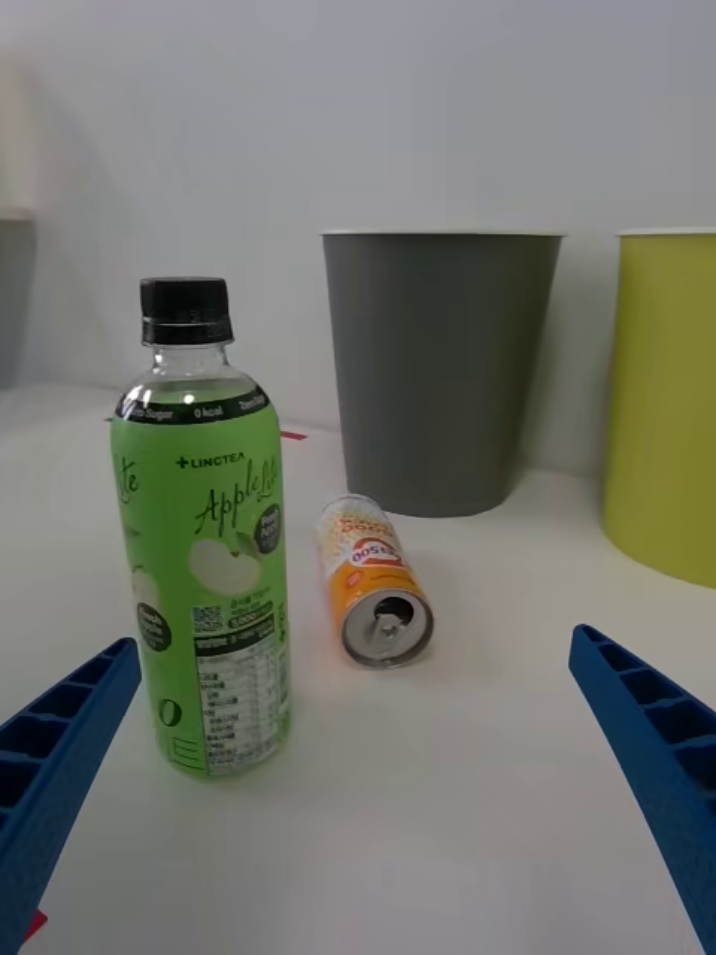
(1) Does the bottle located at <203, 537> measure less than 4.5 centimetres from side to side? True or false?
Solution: False.
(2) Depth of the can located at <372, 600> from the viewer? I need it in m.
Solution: Maybe 0.305 metres.
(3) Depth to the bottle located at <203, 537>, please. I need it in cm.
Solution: Roughly 20.8 centimetres from the viewpoint.
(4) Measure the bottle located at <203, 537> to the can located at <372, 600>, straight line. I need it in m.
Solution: Estimated: 0.124 metres.
